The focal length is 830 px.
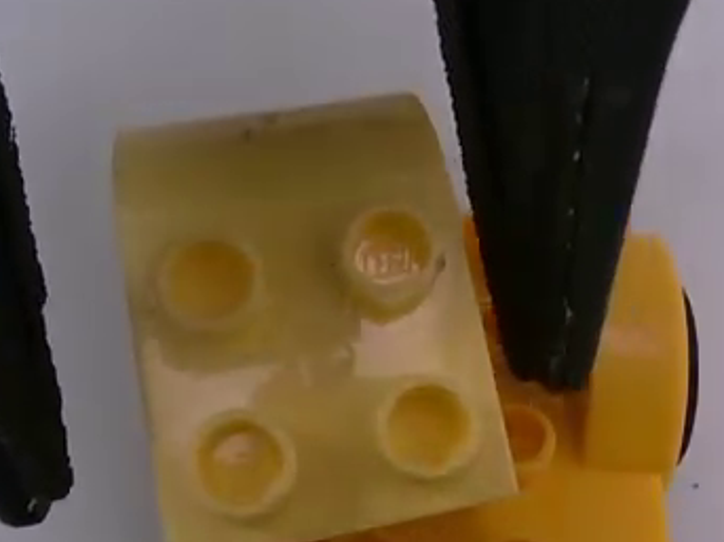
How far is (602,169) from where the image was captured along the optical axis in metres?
0.071

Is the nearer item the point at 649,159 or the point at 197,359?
the point at 197,359

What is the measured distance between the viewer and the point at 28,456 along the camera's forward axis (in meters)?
0.076

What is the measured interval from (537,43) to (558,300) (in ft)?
0.079

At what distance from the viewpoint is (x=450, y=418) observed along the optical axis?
0.249 ft

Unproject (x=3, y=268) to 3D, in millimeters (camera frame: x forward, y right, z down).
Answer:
(68, -28, 0)

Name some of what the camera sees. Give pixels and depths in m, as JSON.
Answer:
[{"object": "pale yellow block", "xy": [292, 386], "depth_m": 0.076}]

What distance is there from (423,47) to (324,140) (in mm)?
91

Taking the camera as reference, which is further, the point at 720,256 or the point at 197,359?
the point at 720,256

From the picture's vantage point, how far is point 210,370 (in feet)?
0.253

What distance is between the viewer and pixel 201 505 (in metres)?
0.075

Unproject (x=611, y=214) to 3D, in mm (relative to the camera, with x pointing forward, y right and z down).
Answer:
(74, 22, -5)

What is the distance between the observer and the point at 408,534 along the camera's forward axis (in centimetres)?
8.5

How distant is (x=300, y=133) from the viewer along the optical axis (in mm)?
83

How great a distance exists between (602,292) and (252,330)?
33 mm

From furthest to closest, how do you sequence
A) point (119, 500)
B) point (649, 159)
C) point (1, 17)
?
1. point (1, 17)
2. point (649, 159)
3. point (119, 500)

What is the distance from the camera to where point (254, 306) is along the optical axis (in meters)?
0.077

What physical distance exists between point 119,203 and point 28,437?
2.4cm
